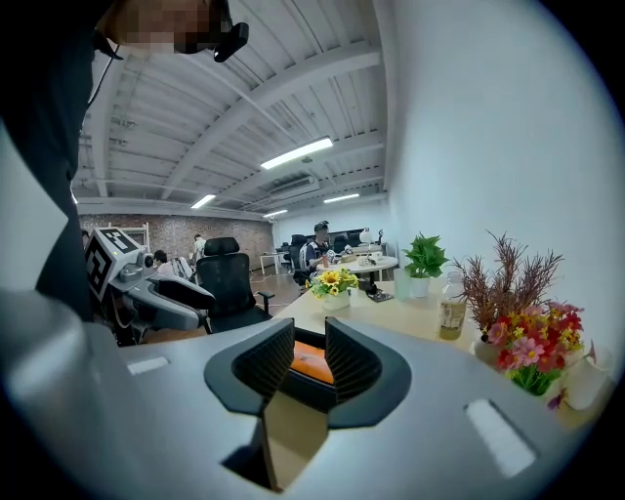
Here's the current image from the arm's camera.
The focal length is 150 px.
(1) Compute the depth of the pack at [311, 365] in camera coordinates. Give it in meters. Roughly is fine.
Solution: Its depth is about 0.23 m.
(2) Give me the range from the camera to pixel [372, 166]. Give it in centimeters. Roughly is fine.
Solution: It's about 366 cm away.
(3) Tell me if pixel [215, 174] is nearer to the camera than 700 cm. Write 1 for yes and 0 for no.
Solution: 1
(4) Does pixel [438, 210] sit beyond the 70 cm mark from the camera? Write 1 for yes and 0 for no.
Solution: 1
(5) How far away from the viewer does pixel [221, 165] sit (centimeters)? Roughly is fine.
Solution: Pixel [221, 165] sits about 268 cm away.
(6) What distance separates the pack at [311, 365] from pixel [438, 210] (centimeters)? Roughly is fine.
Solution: Approximately 151 cm.
